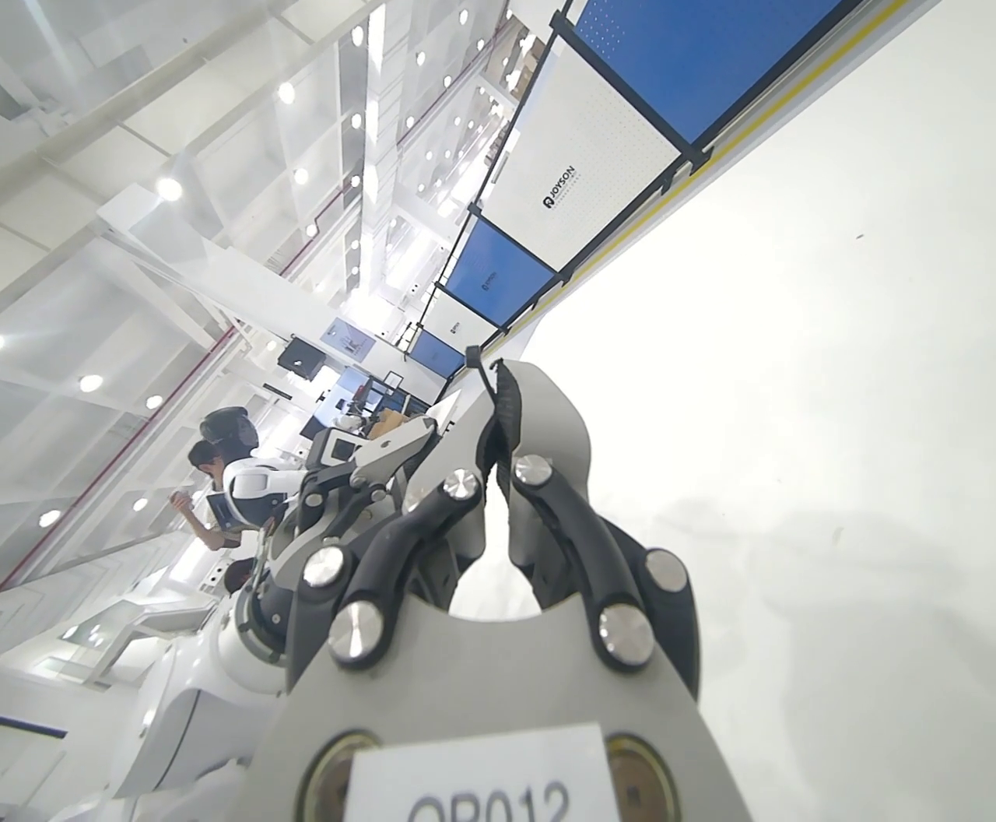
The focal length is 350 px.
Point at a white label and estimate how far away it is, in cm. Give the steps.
Pixel: (551, 774)
Edges: (351, 772), (608, 772)
Span in pixels = 608 - 351 = 257 px
True span: about 3.4 cm
Distance from the camera = focal length * true span / span in pixels = 350 * 3.4 / 257 = 4.6 cm
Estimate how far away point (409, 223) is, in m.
6.208
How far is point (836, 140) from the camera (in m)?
0.265
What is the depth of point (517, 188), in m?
2.665
